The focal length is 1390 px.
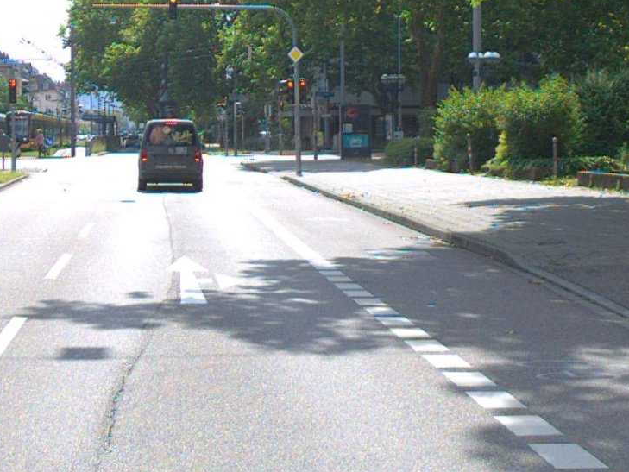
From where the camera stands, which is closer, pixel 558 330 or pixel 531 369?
pixel 531 369

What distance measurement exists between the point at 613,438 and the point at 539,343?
3164 millimetres

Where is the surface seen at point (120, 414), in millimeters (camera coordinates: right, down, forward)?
(-1043, 909, 7512)

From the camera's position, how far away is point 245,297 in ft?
42.9

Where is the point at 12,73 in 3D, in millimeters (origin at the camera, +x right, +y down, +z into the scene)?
(-10420, -5311, 47430)

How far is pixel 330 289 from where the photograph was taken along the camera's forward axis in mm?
13954

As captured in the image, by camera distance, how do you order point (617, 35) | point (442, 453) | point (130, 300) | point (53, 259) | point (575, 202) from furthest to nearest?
point (617, 35)
point (575, 202)
point (53, 259)
point (130, 300)
point (442, 453)

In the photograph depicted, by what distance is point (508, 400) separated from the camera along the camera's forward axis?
804cm

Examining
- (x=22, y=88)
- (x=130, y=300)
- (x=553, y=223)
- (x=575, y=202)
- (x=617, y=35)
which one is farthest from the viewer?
(x=617, y=35)

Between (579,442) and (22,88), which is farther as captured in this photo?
(22,88)

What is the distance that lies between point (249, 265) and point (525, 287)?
352 cm

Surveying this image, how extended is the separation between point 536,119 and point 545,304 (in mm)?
23349

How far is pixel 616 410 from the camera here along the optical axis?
308 inches

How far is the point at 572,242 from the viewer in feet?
60.2

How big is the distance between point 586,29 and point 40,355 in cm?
5825

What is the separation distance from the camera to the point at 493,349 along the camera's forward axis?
991cm

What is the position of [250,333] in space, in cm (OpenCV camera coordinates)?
(-49, 70, 1064)

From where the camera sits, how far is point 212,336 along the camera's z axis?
10.5 metres

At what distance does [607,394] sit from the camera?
8.31 metres

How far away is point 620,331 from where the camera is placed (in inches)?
428

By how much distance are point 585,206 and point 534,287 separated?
10.2 m

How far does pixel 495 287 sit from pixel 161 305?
373cm

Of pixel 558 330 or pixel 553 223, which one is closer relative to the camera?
pixel 558 330
